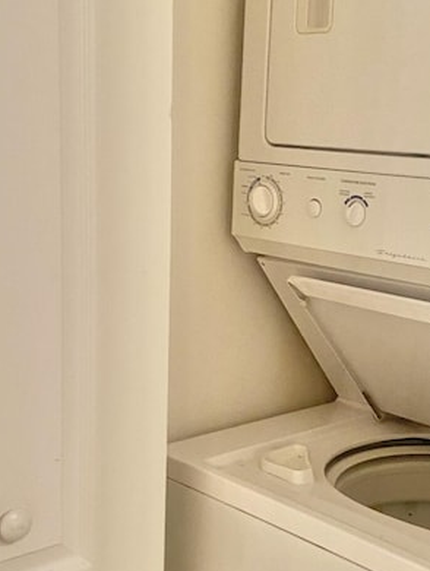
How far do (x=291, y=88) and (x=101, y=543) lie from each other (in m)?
0.82

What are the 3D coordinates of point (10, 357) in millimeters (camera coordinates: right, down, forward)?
(-257, 91, 1162)

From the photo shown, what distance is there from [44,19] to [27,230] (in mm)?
259

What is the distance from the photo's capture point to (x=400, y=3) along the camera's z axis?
1379mm

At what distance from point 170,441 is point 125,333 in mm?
451

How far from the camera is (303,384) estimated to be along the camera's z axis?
1.94m

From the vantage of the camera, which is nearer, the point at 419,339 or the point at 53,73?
the point at 53,73

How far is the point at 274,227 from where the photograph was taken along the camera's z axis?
1.63 m

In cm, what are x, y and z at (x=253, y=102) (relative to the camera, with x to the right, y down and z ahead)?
(7, -33, 165)

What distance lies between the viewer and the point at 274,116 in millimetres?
1612

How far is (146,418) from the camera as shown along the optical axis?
1.33 metres

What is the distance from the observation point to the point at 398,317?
1.52m

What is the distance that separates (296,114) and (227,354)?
502 mm

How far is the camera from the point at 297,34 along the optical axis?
5.08 feet

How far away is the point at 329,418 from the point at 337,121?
640 millimetres

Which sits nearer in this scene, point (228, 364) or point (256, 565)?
point (256, 565)

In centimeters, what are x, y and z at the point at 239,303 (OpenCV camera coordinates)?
(5, 4, 180)

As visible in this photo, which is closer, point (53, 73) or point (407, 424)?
point (53, 73)

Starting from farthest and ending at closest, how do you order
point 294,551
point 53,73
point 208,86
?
point 208,86 → point 294,551 → point 53,73

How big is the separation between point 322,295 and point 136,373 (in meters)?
0.44

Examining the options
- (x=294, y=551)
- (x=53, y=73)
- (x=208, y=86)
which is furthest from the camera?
(x=208, y=86)

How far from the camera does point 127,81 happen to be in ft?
4.02

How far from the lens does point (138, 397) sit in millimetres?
1319
